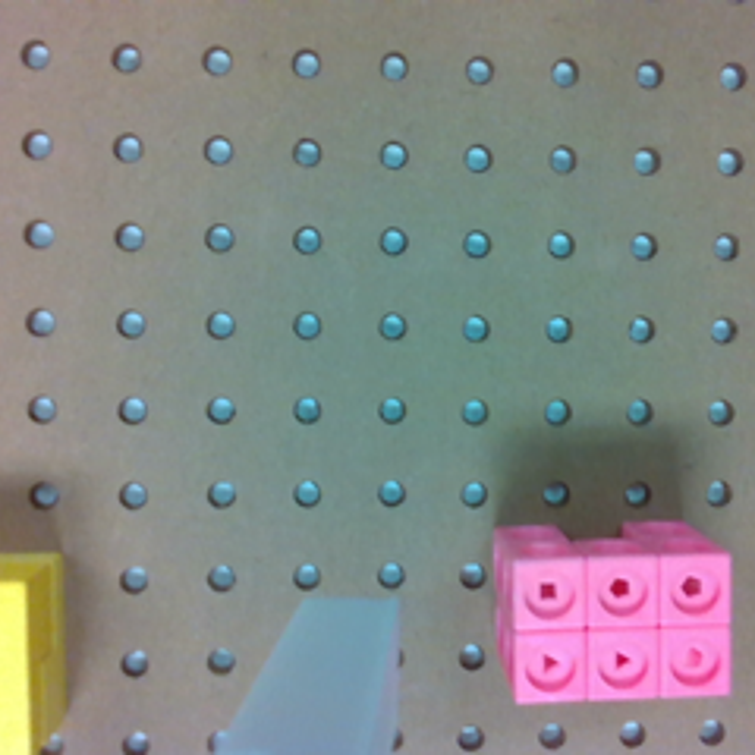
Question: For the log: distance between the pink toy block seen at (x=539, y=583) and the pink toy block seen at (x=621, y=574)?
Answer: 0.022 m

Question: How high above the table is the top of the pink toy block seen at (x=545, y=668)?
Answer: 0.040 m

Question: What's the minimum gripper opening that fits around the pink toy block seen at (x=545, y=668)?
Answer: 0.020 m

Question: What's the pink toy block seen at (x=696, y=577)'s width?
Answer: 0.019 m

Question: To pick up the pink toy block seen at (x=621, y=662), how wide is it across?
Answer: 0.019 m

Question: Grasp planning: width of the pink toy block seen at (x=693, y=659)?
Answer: 0.019 m

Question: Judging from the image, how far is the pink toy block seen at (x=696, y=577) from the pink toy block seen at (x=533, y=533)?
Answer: 0.049 m

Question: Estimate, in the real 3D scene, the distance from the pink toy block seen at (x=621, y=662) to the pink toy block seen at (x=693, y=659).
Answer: 0.021 m

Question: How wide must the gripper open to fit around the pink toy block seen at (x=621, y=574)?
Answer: 0.019 m

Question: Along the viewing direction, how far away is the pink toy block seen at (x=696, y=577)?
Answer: 0.262 m

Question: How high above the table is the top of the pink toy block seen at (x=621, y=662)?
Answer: 0.039 m

